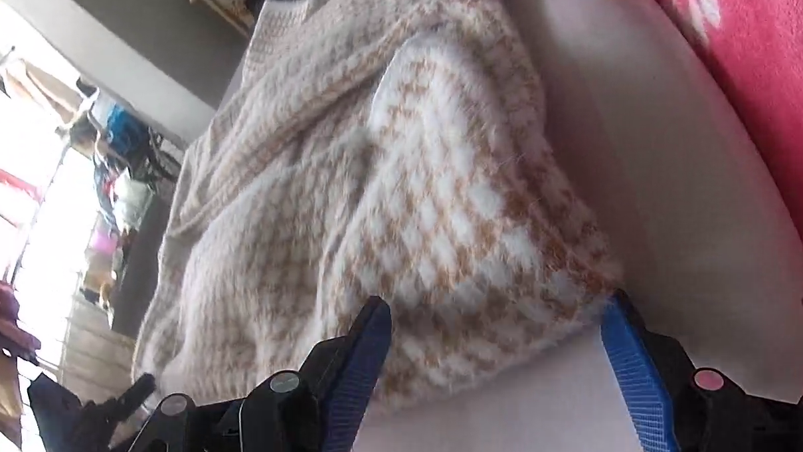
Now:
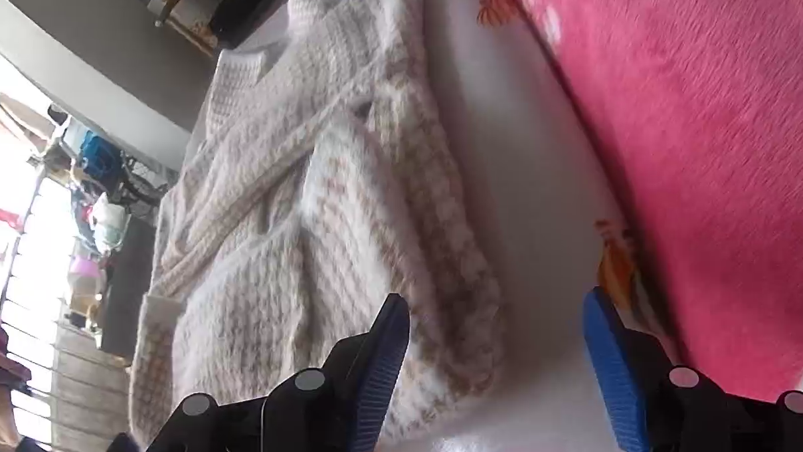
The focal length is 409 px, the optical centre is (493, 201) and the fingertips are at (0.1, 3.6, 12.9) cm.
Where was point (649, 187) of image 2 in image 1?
out of view
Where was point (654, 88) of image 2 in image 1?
out of view
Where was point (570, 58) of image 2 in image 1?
[740, 49]
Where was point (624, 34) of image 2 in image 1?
out of view
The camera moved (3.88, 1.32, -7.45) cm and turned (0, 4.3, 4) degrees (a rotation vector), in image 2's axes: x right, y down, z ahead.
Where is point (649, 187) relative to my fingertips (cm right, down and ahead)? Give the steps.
Match in image 1: out of view, so can't triangulate
Depth ≈ 15.7 cm
Right of the camera ≈ 6.3 cm
Down from the camera ≈ -0.6 cm
From the fingertips = (right, down, depth) - fingertips = (6.3, -0.6, 15.7) - (0.1, 3.6, 12.9) = (6.2, -4.2, 2.8) cm
Would closing now pinch that exact spot? no
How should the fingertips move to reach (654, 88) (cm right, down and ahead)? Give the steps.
Match in image 1: out of view, so can't triangulate
Depth ≈ 15.4 cm
Right of the camera ≈ 6.6 cm
Down from the camera ≈ -4.6 cm
From the fingertips = (right, down, depth) - fingertips = (6.6, -4.6, 15.4) - (0.1, 3.6, 12.9) = (6.5, -8.2, 2.5) cm
Would closing now pinch that exact spot? no
